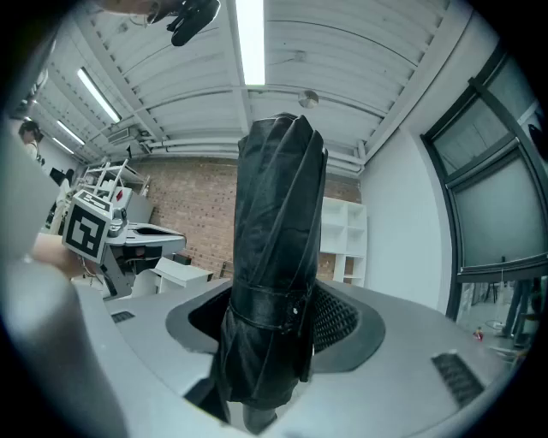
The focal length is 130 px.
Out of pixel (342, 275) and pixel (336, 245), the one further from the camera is pixel (336, 245).
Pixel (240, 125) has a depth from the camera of 1.7 metres.
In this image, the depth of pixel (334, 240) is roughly 1.6 metres.
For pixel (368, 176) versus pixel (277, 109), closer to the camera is pixel (277, 109).
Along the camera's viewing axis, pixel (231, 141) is 1.6 metres out.
